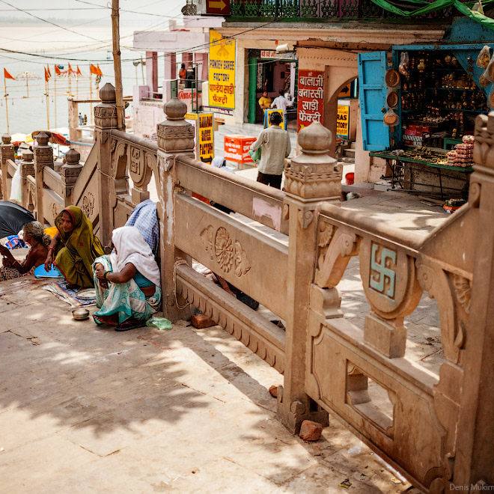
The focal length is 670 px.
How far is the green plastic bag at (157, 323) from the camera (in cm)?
737.1
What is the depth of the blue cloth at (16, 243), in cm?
1096.9
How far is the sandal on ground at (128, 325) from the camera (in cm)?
732.0
